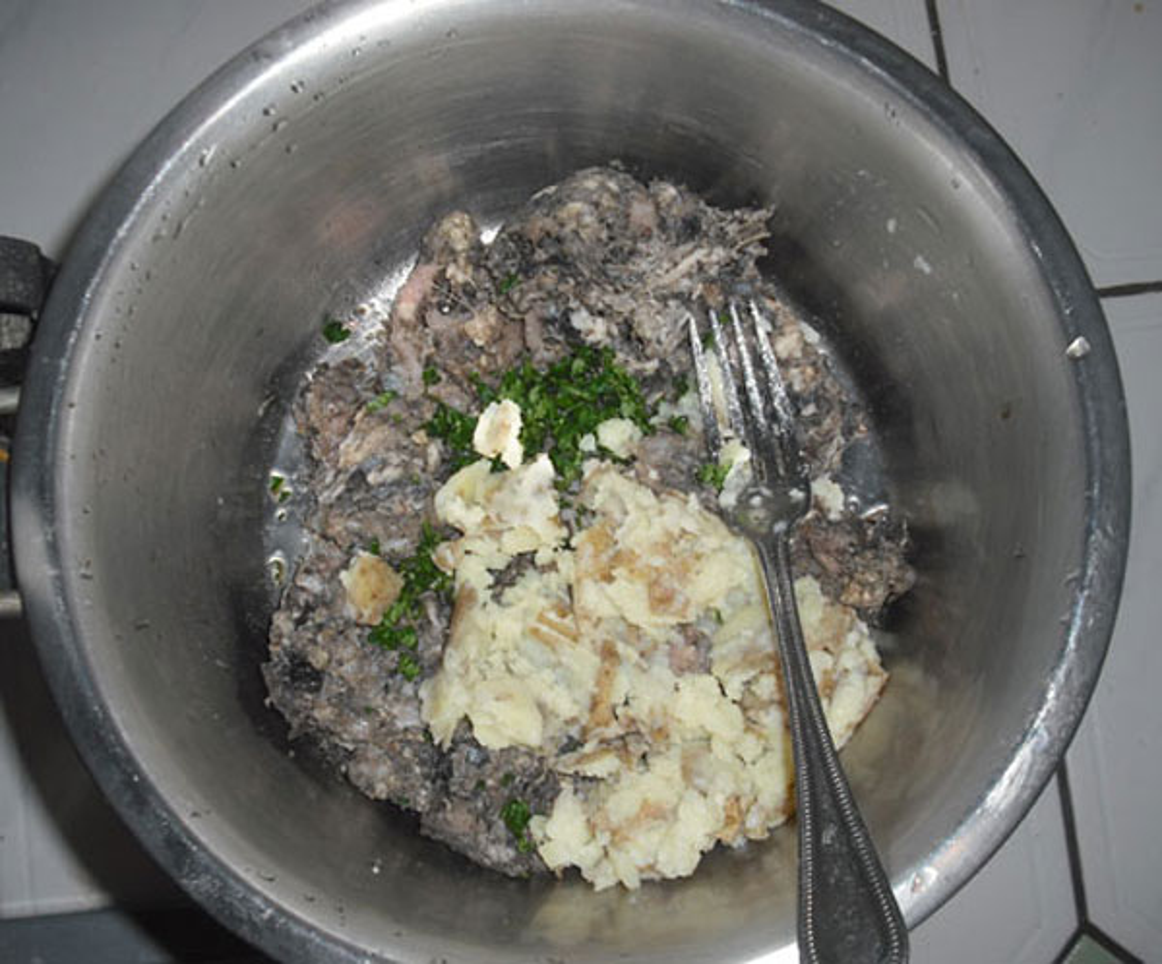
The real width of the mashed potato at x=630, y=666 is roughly 0.099 metres.
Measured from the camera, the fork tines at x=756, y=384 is 0.452 metres away.
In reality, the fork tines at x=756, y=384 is 0.024 metres wide.
